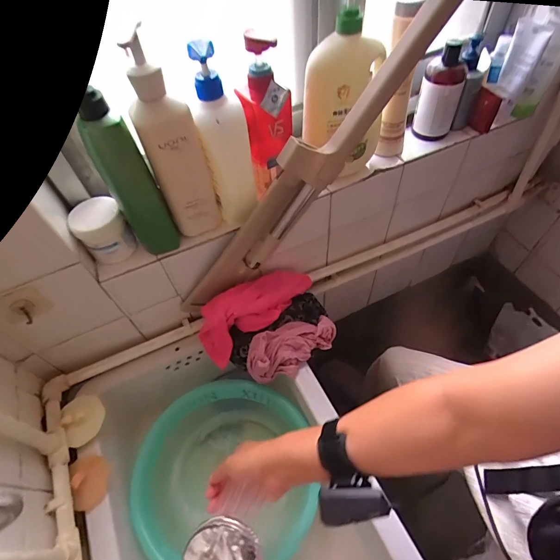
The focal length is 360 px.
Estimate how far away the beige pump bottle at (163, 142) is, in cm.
46.5
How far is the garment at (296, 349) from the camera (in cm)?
65.1
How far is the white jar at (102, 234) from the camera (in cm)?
52.0
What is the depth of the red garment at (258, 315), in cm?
66.4
